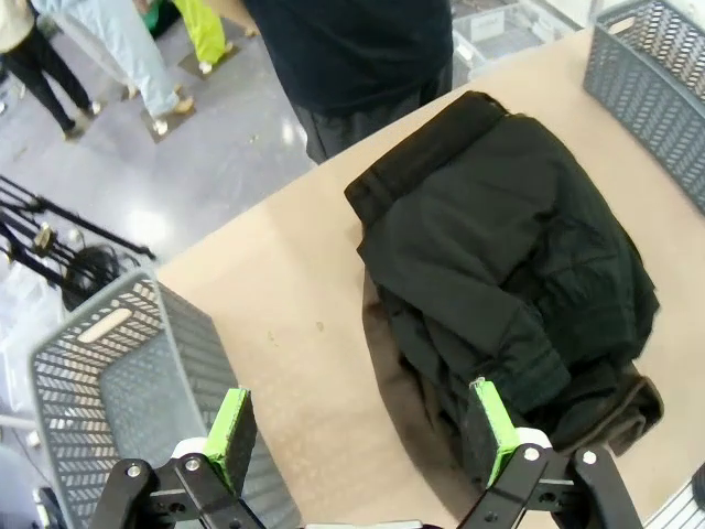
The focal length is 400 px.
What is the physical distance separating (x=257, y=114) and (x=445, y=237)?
172.4cm

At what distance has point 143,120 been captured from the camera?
1.970 metres

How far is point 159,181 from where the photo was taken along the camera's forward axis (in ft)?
5.755

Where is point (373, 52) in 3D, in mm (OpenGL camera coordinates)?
(33, 320, -538)

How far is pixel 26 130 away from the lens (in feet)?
7.797

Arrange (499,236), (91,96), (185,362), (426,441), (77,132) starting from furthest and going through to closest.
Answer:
1. (91,96)
2. (77,132)
3. (426,441)
4. (185,362)
5. (499,236)

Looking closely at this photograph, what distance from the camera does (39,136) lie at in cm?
227.1

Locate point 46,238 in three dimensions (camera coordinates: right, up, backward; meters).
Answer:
(-0.865, 0.079, -0.894)

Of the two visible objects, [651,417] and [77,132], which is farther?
[77,132]

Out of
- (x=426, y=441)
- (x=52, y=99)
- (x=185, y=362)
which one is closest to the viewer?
(x=185, y=362)

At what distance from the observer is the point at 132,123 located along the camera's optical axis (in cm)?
198.7

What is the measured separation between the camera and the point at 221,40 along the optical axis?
1.914 metres

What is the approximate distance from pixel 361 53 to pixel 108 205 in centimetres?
178.0

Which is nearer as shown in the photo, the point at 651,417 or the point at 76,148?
the point at 651,417

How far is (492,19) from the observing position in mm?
1639

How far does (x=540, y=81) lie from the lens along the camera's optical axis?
1.653 ft

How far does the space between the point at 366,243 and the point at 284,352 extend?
16.8 centimetres

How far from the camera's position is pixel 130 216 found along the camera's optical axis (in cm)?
171.0

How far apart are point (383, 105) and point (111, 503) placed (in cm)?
67.0

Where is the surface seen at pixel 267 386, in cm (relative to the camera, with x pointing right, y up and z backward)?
(-9.4, -13.3, -42.2)

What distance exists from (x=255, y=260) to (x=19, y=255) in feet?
3.365

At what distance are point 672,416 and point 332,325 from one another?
0.412 metres

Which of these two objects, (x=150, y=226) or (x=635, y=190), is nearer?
(x=635, y=190)
